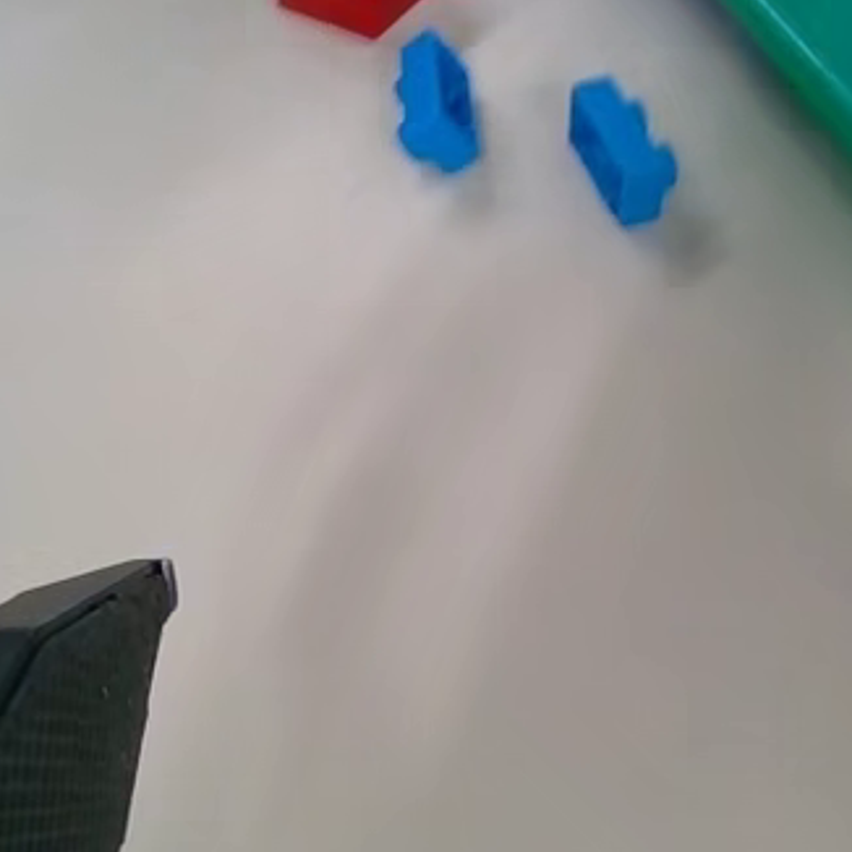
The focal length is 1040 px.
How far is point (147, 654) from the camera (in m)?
0.094
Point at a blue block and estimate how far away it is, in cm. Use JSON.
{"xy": [633, 173], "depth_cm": 20.6}
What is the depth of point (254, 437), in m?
0.191
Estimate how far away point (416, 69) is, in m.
0.227
